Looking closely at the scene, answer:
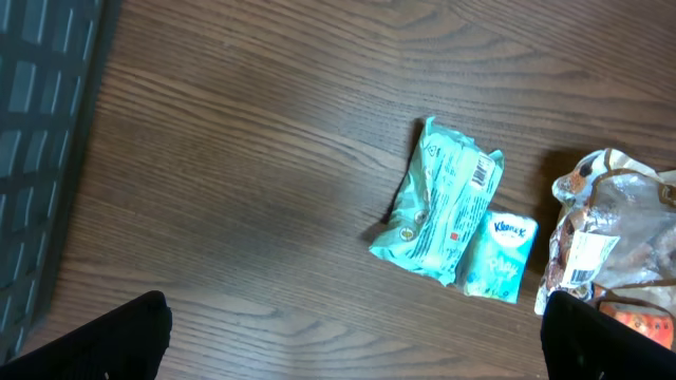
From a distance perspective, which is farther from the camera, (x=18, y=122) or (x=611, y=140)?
(x=611, y=140)

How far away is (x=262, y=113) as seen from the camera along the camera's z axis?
0.922ft

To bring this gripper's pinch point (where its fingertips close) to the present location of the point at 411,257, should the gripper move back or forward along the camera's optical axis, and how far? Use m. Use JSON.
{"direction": "forward", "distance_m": 0.173}

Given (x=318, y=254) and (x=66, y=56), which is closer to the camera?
(x=66, y=56)

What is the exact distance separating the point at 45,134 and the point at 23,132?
2.0 centimetres

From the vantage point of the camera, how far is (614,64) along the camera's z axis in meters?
0.30

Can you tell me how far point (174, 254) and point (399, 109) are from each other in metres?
0.23

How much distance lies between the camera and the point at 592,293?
1.015 ft

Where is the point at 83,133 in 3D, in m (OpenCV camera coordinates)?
(-0.201, -0.045, 0.266)

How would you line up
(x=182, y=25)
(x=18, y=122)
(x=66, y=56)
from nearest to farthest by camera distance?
(x=18, y=122)
(x=66, y=56)
(x=182, y=25)

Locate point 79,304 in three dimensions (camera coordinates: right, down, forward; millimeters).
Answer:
(-224, 98, 292)

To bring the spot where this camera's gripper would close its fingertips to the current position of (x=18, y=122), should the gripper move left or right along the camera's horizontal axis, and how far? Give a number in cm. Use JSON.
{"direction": "left", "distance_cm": 16.8}

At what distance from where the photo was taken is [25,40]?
16.9 cm

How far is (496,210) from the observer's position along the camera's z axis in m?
0.31

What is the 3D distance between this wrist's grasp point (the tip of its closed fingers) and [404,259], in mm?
182

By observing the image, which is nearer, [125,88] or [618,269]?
[125,88]

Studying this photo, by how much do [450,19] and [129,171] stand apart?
29.3cm

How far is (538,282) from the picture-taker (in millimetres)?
324

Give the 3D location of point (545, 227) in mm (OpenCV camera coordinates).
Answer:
(190, 34, 315)

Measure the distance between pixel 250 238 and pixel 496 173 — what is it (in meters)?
0.21

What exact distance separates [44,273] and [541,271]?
0.42m

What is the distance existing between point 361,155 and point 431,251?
0.10 m

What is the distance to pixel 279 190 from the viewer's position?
291 millimetres

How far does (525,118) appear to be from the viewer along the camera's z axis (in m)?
0.30

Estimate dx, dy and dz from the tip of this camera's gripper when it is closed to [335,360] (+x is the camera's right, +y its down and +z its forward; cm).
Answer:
(-0.3, 12.4, 22.3)

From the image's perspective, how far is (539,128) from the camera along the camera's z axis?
0.989 ft

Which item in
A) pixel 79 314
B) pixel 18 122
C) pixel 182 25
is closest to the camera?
pixel 18 122
